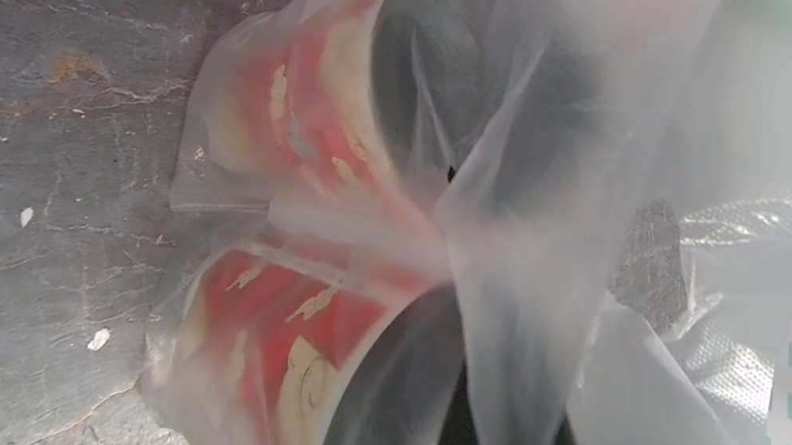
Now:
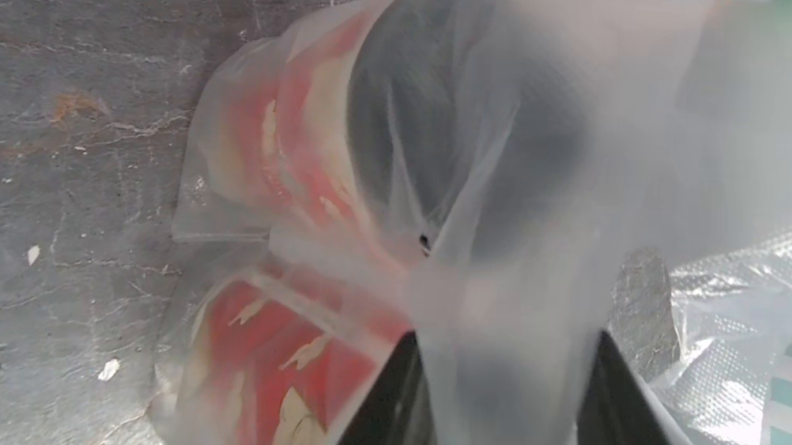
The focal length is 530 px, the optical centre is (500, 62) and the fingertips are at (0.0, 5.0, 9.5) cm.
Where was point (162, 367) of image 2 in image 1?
[154, 338]
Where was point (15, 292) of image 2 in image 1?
[7, 253]
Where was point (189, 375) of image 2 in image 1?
[183, 344]
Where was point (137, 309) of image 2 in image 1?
[130, 278]
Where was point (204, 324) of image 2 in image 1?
[199, 293]
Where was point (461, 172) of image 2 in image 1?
[488, 108]
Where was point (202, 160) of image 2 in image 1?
[203, 129]
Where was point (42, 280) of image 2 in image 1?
[34, 243]
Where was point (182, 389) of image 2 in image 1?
[176, 358]
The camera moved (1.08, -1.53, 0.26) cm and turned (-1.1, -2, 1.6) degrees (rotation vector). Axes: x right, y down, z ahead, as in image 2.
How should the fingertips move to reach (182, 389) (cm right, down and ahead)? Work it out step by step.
Match in image 1: (176, 358)
Lens distortion: small, but non-square pixels can throw off triangulation
Depth by eye ≈ 23.0 cm
Right of the camera ≈ -13.9 cm
Down from the camera ≈ 13.3 cm
From the fingertips = (right, down, depth) - fingertips = (-13.9, 13.3, 23.0) - (0.0, 5.0, 9.5) = (-13.9, 8.3, 13.5) cm
Would the fingertips close on that exact spot? no
